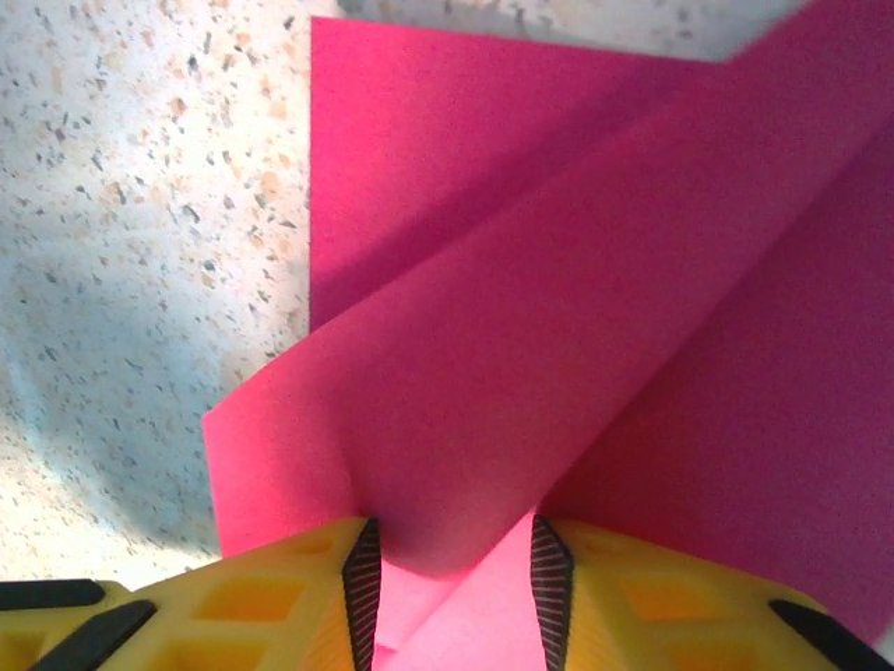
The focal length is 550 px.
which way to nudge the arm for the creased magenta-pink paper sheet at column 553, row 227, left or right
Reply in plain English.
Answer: Relative to my fingers, the creased magenta-pink paper sheet is on my right.
